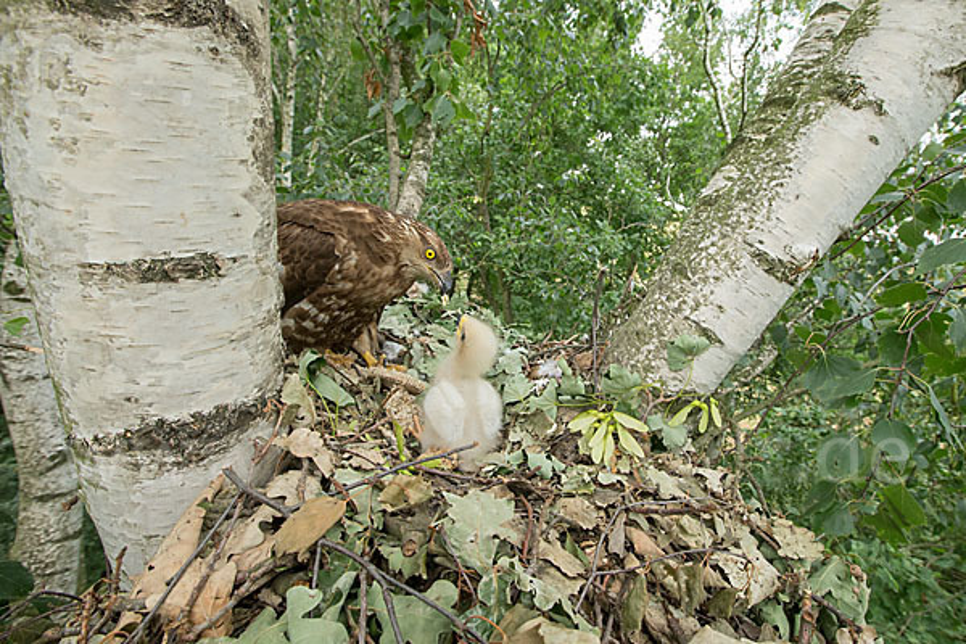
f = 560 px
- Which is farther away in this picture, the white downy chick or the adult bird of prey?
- the adult bird of prey
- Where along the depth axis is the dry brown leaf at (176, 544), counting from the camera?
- 386 mm
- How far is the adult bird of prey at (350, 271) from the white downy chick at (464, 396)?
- 283 mm
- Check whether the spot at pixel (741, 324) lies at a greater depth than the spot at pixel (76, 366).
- yes
